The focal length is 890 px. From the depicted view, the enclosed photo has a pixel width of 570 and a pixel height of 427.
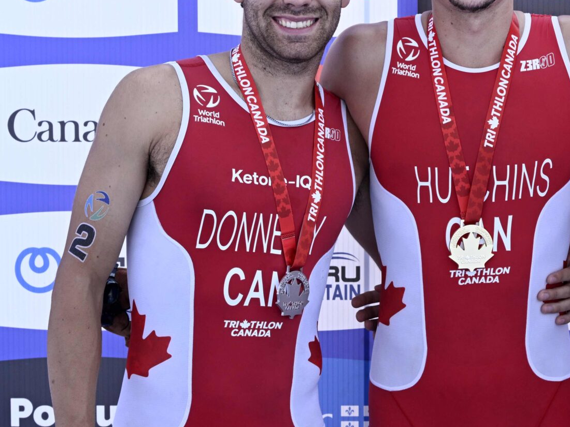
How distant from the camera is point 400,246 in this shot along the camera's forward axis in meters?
2.33

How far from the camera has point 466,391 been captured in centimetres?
226

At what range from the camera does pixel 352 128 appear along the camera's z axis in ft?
7.83

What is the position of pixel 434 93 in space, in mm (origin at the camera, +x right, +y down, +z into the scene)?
(390, -315, 2303)

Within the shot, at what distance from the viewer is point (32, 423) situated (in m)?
3.47

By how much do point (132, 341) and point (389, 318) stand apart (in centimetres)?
65

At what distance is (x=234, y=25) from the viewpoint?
316cm

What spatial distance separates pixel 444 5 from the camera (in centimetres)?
229

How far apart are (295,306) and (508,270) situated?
557 millimetres

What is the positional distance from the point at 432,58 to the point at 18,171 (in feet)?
5.57

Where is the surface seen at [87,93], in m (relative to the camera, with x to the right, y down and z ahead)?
(-0.68, -0.42, 3.27)

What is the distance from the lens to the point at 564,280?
7.43 ft

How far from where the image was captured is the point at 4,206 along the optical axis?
3379mm

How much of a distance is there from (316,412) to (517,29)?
1.13m

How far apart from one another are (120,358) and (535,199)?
1.74 m

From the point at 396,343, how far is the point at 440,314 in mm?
144

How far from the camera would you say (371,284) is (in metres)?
3.21

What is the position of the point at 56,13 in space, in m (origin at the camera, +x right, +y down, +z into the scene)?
(-0.79, -0.70, 3.26)
